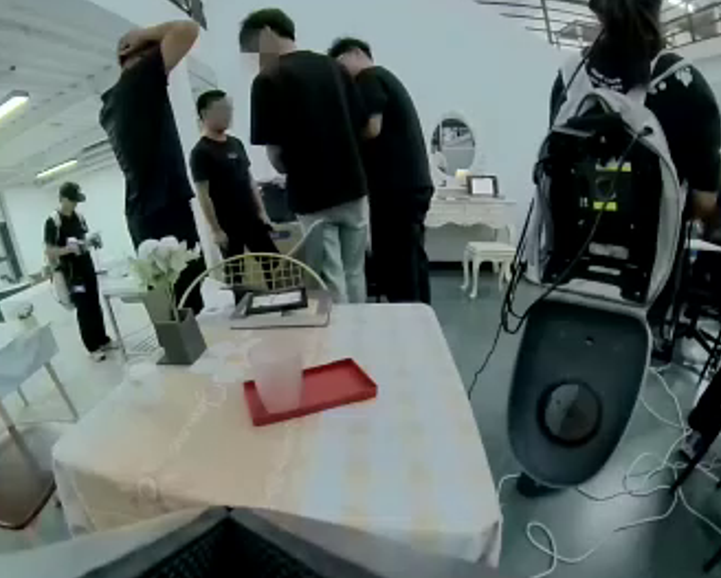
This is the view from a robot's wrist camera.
(1) Estimate how far the surface at column 420, row 321 lies from the cup @ column 280, row 387 in the physical scene. Reply in plain English.
Solution: Roughly 41.0 centimeters in a straight line.
(2) The surface at column 80, row 299 is how far from the surface at column 148, row 381? Reply in plain English.
Solution: Roughly 249.4 centimeters.
(3) What distance separates the cup @ column 280, row 387 from the camera? Reply in plain English.
Solution: Roughly 43.5 centimeters.
(4) From the viewpoint of this shot, is the surface at column 361, row 168 under 90 centimeters away? Reply YES or NO.
Solution: NO
(5) The surface at column 420, row 321 or the surface at column 1, row 198, which one's closer? Reply in plain English.
Solution: The surface at column 420, row 321 is nearer the lens.
(6) how far is it the surface at column 390, row 106 to the surface at column 1, row 198
Reply in plain English.
Solution: Straight line: 537.9 centimeters.
